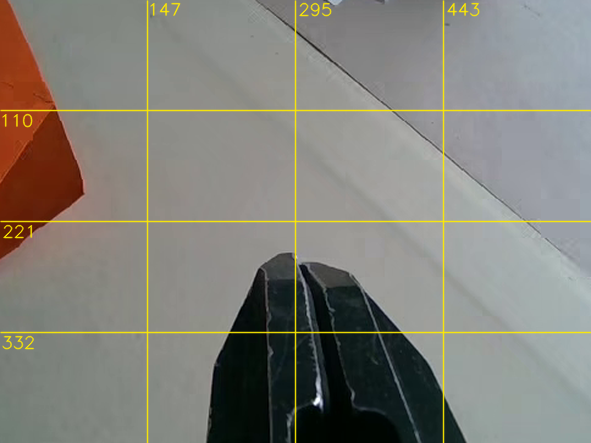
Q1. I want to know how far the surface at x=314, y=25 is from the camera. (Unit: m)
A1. 0.264

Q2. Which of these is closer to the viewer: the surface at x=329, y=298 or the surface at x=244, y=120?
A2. surface at x=329, y=298

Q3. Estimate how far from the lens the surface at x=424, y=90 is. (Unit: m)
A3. 0.265

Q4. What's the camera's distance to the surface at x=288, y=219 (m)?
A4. 0.209

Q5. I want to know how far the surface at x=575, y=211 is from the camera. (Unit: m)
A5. 0.257

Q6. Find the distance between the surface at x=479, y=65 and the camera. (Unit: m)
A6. 0.285

